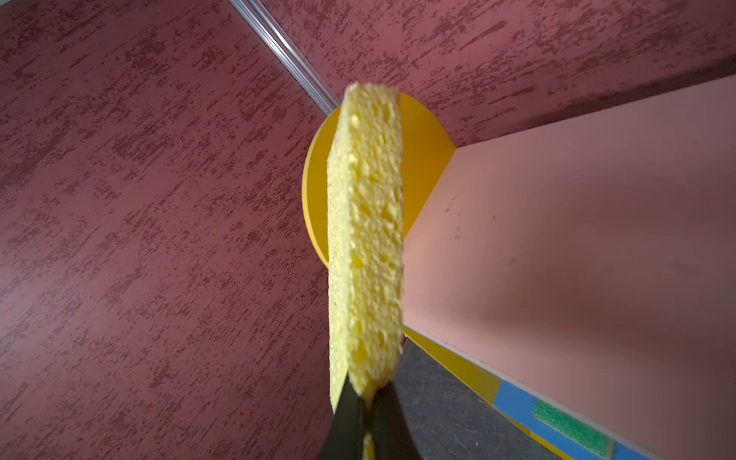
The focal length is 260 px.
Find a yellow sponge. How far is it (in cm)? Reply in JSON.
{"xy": [364, 239], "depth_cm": 7.2}
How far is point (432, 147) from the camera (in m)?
0.292
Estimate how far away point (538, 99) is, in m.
0.347
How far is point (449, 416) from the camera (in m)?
0.523
